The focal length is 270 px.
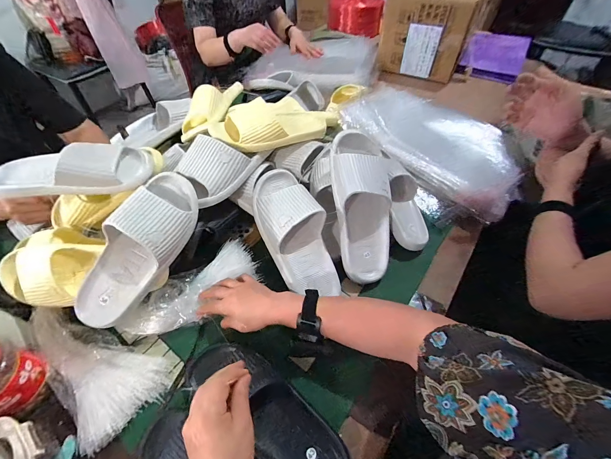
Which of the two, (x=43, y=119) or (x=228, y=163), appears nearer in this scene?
(x=228, y=163)

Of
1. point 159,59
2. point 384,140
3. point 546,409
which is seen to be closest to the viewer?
point 546,409

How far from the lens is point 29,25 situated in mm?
1709

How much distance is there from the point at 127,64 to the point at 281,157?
76.61 inches

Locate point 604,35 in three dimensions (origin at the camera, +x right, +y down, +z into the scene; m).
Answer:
(1.776, -1.150, 1.629)

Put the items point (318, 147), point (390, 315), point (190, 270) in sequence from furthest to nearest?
point (318, 147)
point (190, 270)
point (390, 315)

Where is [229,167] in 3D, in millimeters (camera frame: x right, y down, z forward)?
(-140, -115, 507)

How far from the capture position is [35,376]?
41.5 centimetres

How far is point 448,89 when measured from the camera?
1.069 meters

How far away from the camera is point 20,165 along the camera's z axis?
49.6 centimetres

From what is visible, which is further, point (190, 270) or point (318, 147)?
point (318, 147)

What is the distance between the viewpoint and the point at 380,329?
379 millimetres

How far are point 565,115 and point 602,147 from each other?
0.169 metres

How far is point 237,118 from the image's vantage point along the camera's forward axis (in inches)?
22.09

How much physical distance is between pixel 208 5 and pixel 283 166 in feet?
2.869

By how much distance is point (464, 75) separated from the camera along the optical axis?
3.248 feet

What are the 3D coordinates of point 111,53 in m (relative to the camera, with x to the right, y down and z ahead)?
(-1.268, -1.149, 1.791)

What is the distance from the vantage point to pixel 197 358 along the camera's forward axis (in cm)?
44.4

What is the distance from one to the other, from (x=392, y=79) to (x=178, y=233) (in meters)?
1.034

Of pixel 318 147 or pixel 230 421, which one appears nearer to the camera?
pixel 230 421

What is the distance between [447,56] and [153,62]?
7.457 ft

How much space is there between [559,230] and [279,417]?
0.542 metres

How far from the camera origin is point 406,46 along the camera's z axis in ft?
3.212
